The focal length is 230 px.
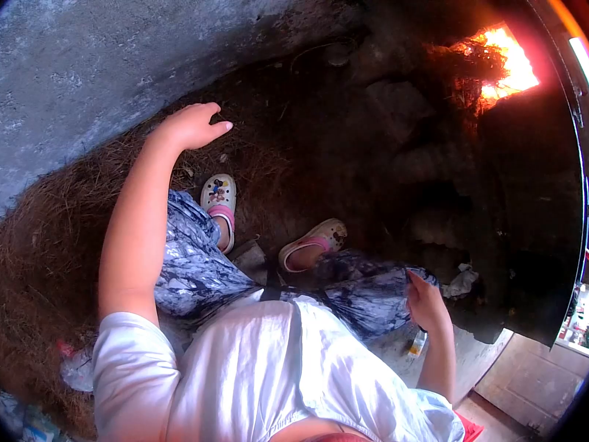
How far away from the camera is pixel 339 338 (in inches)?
10.04

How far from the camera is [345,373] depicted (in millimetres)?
210

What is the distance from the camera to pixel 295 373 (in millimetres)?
198

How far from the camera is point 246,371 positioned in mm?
178

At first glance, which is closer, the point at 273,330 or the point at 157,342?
the point at 157,342

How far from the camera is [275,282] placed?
453 millimetres

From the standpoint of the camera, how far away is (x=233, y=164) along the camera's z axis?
0.70m

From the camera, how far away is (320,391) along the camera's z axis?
187mm

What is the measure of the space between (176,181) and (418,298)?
2.448ft

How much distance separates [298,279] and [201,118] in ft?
2.04

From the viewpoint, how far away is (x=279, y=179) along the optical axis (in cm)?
69.5

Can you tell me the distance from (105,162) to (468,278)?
145.4cm

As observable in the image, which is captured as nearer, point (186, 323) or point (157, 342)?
point (157, 342)

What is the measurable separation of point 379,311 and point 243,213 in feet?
1.70

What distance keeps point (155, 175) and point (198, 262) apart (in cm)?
17.6

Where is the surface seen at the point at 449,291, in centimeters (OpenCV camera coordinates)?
(65.0, 29.3, 74.7)

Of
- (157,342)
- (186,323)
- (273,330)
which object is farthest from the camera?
(186,323)

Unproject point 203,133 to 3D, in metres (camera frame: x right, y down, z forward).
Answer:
(-0.117, -0.115, 0.262)

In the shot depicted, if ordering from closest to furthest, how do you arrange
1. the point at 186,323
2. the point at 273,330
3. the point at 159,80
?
the point at 273,330, the point at 186,323, the point at 159,80

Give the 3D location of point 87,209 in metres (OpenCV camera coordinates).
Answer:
(-0.657, -0.034, 0.494)

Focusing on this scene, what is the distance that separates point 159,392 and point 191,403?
3.0 cm

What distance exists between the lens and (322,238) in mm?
723

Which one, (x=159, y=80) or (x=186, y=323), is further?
(x=159, y=80)
